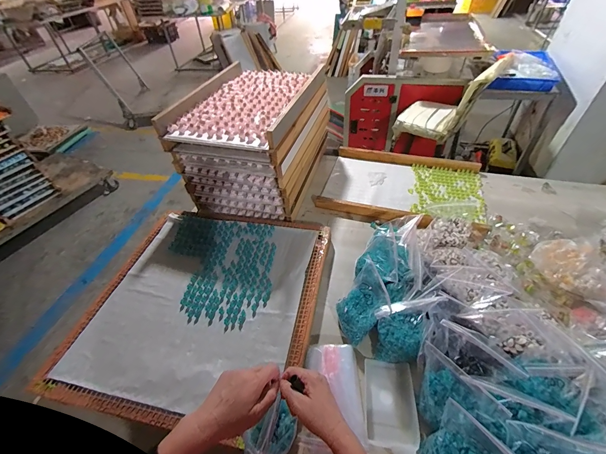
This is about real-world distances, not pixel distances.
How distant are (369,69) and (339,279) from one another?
1.742m

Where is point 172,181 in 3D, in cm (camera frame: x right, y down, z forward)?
(-99.6, -34.9, 218.0)

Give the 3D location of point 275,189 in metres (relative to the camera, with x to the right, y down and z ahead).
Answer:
(-0.089, -0.122, 0.926)

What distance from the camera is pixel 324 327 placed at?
75.6 cm

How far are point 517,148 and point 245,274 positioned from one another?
218.6 centimetres

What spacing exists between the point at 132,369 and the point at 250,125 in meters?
0.707

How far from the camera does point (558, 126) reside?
1606 mm

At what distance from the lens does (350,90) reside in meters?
1.853

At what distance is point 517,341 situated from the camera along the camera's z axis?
0.612 m

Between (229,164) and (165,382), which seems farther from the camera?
(229,164)

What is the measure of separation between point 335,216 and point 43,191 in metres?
1.881

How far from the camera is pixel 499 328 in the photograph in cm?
64.2

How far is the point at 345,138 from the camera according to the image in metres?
2.028

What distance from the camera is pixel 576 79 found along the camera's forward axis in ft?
4.972

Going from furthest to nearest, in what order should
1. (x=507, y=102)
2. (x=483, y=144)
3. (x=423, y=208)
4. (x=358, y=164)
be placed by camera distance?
(x=483, y=144) → (x=507, y=102) → (x=358, y=164) → (x=423, y=208)

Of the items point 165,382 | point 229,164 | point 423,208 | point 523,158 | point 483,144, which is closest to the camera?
point 165,382

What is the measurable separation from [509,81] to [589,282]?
1290mm

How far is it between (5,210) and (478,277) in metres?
2.327

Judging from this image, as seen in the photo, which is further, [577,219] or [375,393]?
[577,219]

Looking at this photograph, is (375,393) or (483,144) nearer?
(375,393)

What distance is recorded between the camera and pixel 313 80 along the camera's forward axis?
1036 mm

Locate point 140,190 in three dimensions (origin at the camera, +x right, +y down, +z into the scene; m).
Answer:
(-1.192, -0.265, 2.090)

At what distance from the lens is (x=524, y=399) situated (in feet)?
1.630
